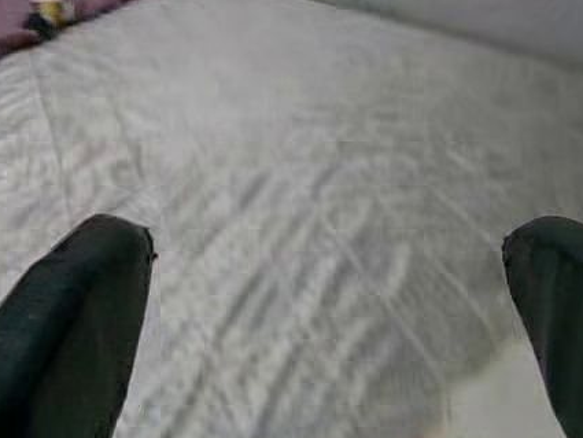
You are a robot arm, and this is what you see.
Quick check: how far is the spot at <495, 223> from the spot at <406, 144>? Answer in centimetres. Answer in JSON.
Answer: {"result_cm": 19.7}
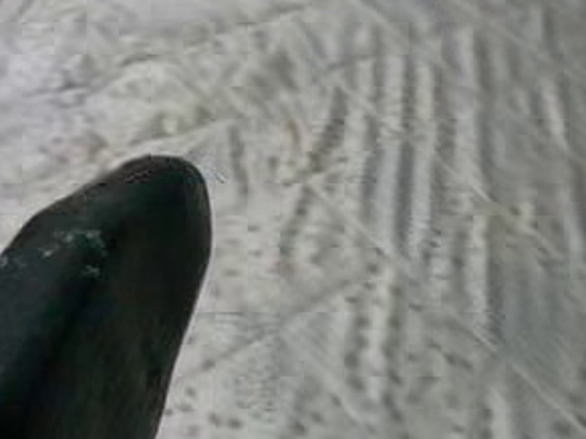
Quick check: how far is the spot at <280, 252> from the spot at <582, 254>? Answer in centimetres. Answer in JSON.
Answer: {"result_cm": 21.2}
